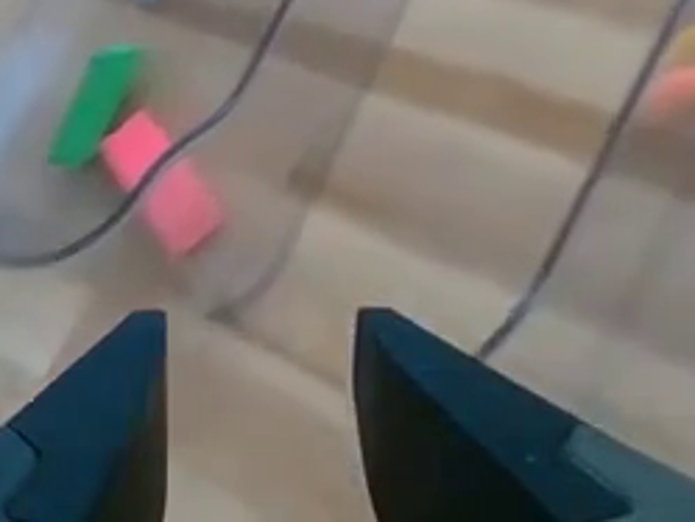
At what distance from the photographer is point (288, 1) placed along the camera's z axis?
1.063 feet

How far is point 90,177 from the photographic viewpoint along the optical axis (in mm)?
324

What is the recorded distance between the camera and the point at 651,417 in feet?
0.85

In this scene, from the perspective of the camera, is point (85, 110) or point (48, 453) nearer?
point (48, 453)

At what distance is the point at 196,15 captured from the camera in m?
0.33

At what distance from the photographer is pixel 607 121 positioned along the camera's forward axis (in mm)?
285

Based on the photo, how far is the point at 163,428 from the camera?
9.1cm

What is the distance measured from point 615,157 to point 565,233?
0.088 feet

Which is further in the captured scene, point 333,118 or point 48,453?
point 333,118

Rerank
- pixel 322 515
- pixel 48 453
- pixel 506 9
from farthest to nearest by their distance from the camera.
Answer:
1. pixel 506 9
2. pixel 322 515
3. pixel 48 453

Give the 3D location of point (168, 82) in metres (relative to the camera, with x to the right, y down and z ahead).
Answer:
(-0.066, -0.066, 0.327)

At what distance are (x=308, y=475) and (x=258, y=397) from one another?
0.03m

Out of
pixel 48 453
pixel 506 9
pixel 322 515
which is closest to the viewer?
pixel 48 453

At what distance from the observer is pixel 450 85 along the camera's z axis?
300mm

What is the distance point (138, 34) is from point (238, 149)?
0.07m

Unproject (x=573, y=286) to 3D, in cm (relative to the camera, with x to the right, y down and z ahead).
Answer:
(6.2, 0.7, 27.4)

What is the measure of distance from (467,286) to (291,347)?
57mm

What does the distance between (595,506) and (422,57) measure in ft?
0.83

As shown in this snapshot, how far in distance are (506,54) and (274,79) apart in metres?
0.08

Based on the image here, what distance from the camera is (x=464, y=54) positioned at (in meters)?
0.30

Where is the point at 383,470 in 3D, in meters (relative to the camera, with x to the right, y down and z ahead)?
(0.003, 0.021, 0.097)

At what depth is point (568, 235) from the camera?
27.8 centimetres
